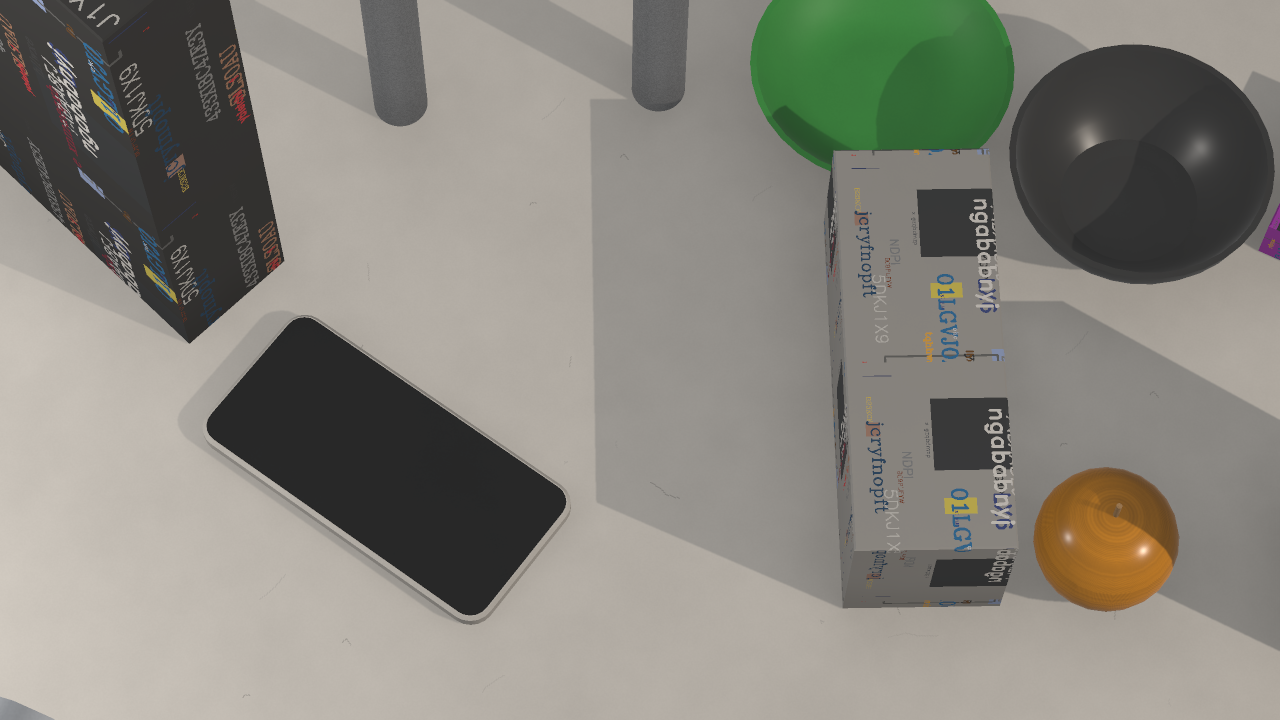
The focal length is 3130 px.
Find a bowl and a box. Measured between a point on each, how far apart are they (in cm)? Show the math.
Bowl: at (1141, 163), depth ≈ 146.0 cm
Box: at (918, 380), depth ≈ 133.9 cm
Offset across the image ≈ 15.3 cm
Depth offset = 146.0 − 133.9 = 12.1 cm
Total distance = √(offset across the image² + depth offset²) = √(15.3² + 12.1²) = 19.5 cm
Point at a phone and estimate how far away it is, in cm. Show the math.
Location: (387, 469)
Edge pixels: (247, 368), (528, 566)
Size in the image = √((528 − 247)² + (566 − 368)²) = 344 px
Physical size ≈ 15.9 cm
Distance = focal length × physical size ÷ size in the image = 3130 × 15.9 ÷ 344 = 144.7 cm
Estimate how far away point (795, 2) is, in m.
1.48
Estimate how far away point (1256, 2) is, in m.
1.50
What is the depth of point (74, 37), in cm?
120.0
